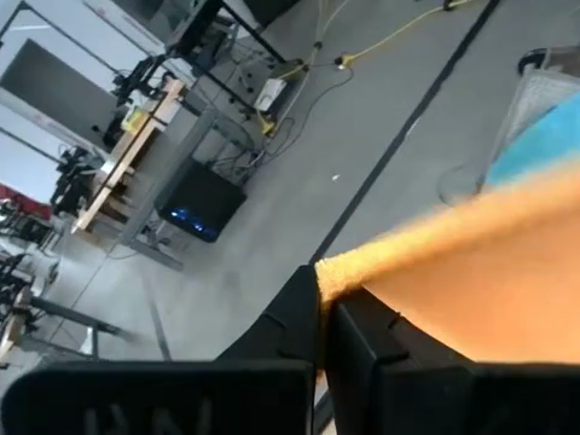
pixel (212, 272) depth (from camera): 278.8 centimetres
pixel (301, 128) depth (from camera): 291.3 centimetres
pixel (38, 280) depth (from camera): 387.1 centimetres
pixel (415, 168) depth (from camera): 187.3 centimetres
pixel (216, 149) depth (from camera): 334.7 centimetres
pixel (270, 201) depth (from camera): 271.8 centimetres
